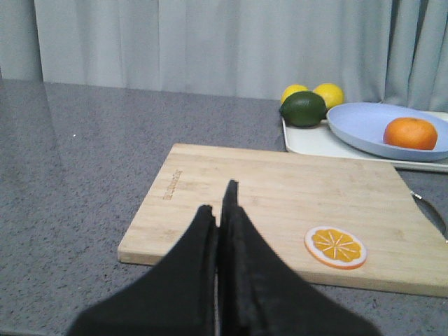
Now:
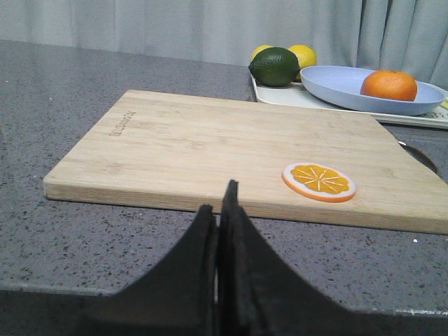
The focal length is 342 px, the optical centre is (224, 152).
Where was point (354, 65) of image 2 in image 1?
[382, 97]
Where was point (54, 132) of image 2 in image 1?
[118, 192]
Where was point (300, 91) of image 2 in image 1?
[327, 132]
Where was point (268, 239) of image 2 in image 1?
hidden
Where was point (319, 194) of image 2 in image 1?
[334, 262]
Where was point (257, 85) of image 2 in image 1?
[288, 127]
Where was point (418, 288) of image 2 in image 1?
out of view
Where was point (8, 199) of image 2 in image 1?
[92, 262]
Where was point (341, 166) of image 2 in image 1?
[356, 228]
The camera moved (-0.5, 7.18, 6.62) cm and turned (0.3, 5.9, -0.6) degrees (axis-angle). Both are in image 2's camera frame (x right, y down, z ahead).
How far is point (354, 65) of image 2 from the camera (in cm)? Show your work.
Match in image 1: (382, 97)
Lens distortion: small
Without the rotation = (382, 97) rotated by (-0.3, -5.9, 0.6) degrees = (341, 102)
Shift in y = 102 - 65 = 37 px
Pixels from centre = 102 - 152 = -50 px
Depth = (focal length × move down - pixels from centre × move ahead) / shift = (342 × 7.18 - (-50) × 6.62) / 37 = (2455.56 - (-331)) / 37 = 2786.56 / 37 = 75.3 cm
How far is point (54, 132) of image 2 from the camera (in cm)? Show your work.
Match in image 1: (118, 192)
Lens distortion: small
Without the rotation = (118, 192) rotated by (-0.3, -5.9, 0.6) degrees = (77, 194)
Shift in y = 194 - 132 = 62 px
Pixels from centre = 194 - 152 = 42 px
Depth = (focal length × move down - pixels from centre × move ahead) / shift = (342 × 7.18 - 42 × 6.62) / 62 = (2455.56 - 278.04) / 62 = 2177.52 / 62 = 35.1 cm
